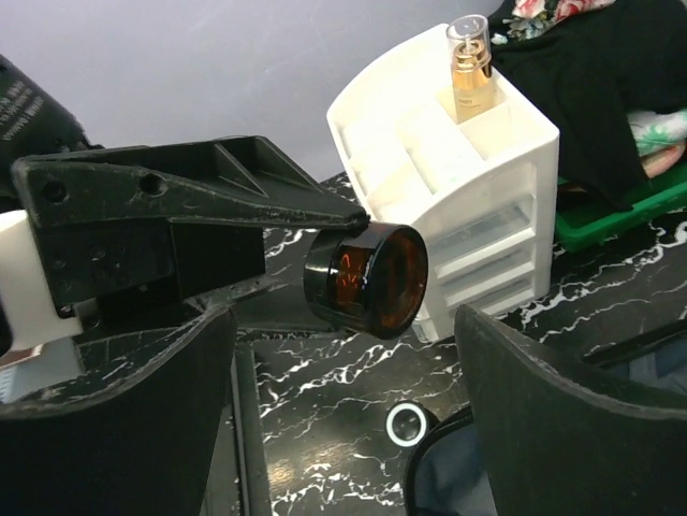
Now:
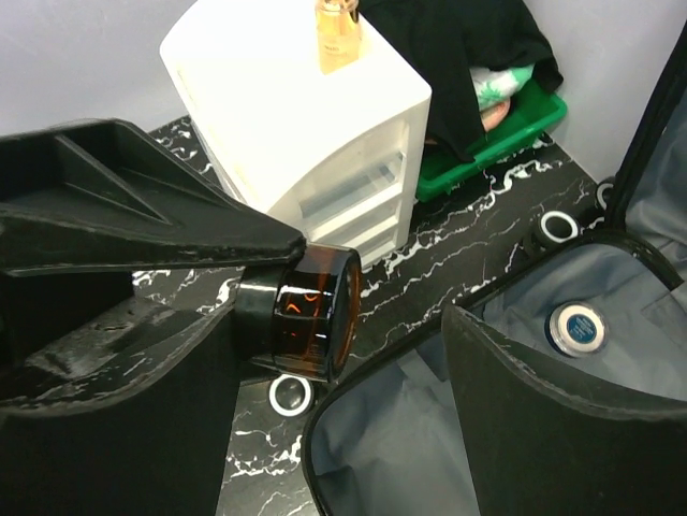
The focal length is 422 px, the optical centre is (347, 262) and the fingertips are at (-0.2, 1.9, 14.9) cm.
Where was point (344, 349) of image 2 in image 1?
[402, 320]
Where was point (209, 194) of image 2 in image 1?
[306, 183]
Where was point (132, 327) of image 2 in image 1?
[254, 291]
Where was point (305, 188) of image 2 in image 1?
[430, 224]
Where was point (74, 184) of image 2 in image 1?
[222, 176]
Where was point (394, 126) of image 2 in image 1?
[520, 168]
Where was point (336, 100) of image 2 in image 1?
[466, 146]
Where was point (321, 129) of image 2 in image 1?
[449, 172]
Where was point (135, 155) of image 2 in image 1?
[266, 160]
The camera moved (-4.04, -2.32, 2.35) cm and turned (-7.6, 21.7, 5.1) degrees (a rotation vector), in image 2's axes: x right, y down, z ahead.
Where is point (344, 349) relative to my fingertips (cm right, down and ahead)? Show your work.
Same point in image 1: (402, 320)
Lens distortion: small
Corrected for the turn = (402, 320) rotated by (7.6, -21.7, -5.1) degrees = (242, 266)
Shift in x = 242 - 344 = -102 px
Pixels from centre = 242 - 347 = -105 px
Depth = (focal length × move right - pixels from centre × move ahead) / shift = (422 × (-4.04) - (-105) × 2.35) / (-102) = (-1704.88 - (-246.75)) / (-102) = -1458.13 / (-102) = 14.3 cm
Right of the camera = (x - centre x) × depth / focal length = (344 - 347) × 14.3 / 422 = -0.1 cm
Down from the camera = (y - centre y) × depth / focal length = (349 - 262) × 14.3 / 422 = 2.9 cm
From the fingertips = (right, down, depth) - fingertips = (-0.1, 2.9, 14.3) - (-0.2, 1.9, 14.9) = (0.1, 1.0, -0.6) cm
Between the fingers? yes
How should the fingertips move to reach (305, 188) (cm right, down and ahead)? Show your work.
Same point in image 1: (430, 224)
Lens distortion: small
Corrected for the turn = (430, 224) rotated by (7.6, -21.7, -5.1) degrees = (262, 166)
Shift in x = 262 - 305 = -43 px
Pixels from centre = 262 - 347 = -85 px
Depth = (focal length × move right - pixels from centre × move ahead) / shift = (422 × (-4.04) - (-85) × 2.35) / (-43) = (-1704.88 - (-199.75)) / (-43) = -1505.13 / (-43) = 35.0 cm
Right of the camera = (x - centre x) × depth / focal length = (305 - 347) × 35.0 / 422 = -3.5 cm
Down from the camera = (y - centre y) × depth / focal length = (188 - 262) × 35.0 / 422 = -6.1 cm
From the fingertips = (right, down, depth) - fingertips = (-3.5, -6.1, 35.0) - (-0.2, 1.9, 14.9) = (-3.3, -8.0, 20.1) cm
Between the fingers? no
